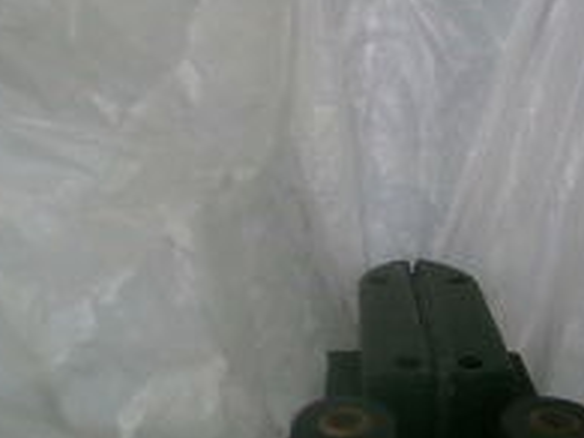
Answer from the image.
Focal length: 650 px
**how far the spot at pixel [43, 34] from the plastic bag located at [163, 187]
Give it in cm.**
4.0

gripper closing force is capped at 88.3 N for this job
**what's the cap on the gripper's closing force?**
the closing force is capped at 88.3 N.

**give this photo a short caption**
closed gripper in front of crinkled plastic

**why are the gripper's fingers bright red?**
they aren't, they're dark, almost black

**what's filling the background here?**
it's wrinkled, whitish see-through plastic sheeting or a bag.

